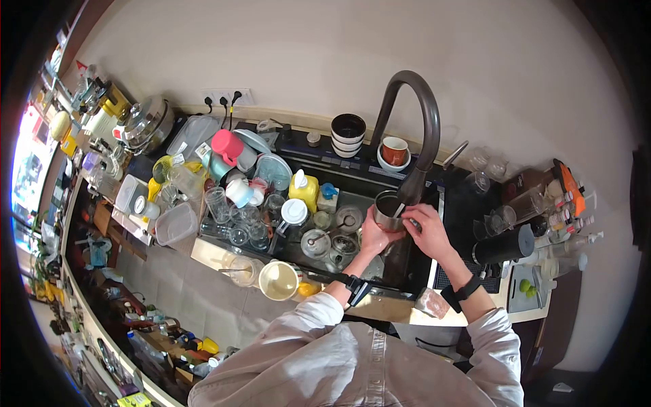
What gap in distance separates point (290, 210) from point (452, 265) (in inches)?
16.81

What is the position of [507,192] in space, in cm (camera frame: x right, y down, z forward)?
(65.5, -2.0, 56.3)

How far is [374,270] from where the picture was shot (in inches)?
28.50

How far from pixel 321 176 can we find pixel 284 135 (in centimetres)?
20.1

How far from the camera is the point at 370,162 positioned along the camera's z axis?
24.49 inches

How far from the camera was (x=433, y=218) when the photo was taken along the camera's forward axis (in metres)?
0.40

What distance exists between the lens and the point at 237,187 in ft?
1.67

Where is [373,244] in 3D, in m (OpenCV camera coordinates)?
(0.103, 0.108, 0.474)

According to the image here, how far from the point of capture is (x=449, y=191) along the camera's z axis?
632 mm

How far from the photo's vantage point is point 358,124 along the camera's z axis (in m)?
0.53

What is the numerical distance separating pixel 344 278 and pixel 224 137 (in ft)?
1.56

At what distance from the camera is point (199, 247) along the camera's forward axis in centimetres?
53.3

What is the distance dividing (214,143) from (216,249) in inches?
12.09

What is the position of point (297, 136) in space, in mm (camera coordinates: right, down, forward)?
(-103, -193, 629)

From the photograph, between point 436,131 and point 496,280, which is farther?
point 496,280

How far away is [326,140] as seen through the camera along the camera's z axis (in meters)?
0.65

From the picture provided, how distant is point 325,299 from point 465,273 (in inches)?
11.37

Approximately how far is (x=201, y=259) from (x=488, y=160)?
3.062 feet

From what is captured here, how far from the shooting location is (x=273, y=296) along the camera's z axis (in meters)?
0.47
